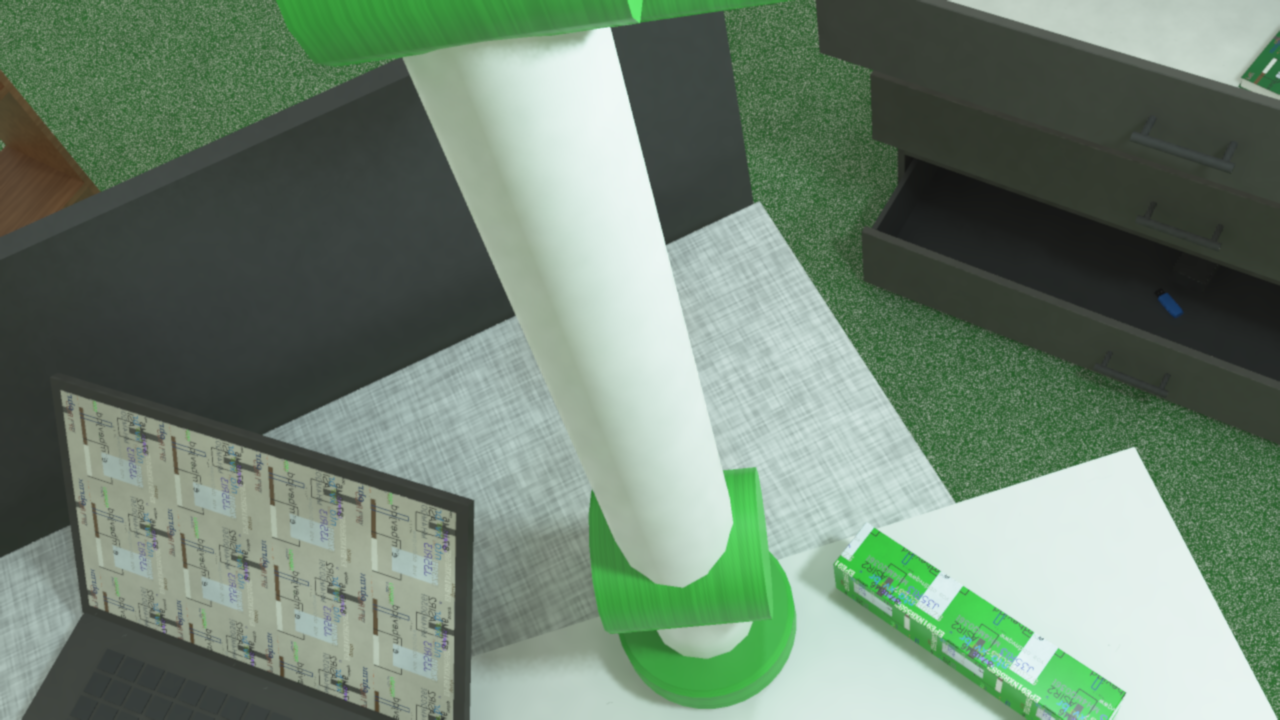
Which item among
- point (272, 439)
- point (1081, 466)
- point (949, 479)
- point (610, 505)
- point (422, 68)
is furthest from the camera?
point (949, 479)

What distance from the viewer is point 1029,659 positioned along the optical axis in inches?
35.59

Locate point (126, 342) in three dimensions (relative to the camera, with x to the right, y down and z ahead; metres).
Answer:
(-0.395, -0.013, 1.063)

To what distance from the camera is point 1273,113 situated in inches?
51.94

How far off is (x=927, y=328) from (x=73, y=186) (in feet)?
4.150

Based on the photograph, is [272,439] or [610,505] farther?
[272,439]

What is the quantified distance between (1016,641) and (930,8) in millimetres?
779

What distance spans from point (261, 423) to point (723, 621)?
1.736 feet

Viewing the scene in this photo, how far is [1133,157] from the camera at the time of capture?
5.466ft

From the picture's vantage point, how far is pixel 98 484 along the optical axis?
3.309 ft

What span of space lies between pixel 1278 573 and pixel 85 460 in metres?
1.509

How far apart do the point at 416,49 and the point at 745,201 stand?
0.829m

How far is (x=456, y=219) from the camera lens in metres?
1.111

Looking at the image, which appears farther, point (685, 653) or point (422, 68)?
point (685, 653)

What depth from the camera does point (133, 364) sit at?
1.085 m

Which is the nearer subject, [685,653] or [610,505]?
[610,505]

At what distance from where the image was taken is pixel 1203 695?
0.920 meters

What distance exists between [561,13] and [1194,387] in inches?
66.04

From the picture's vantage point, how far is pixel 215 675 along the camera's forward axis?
1032 mm

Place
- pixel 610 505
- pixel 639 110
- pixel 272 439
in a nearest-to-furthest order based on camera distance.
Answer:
pixel 610 505 < pixel 272 439 < pixel 639 110

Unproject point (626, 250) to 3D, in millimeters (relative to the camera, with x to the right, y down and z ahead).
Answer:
(-6, -45, 565)

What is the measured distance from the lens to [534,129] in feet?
1.596

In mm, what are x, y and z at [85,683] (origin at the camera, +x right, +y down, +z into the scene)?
(-419, 245, 1046)
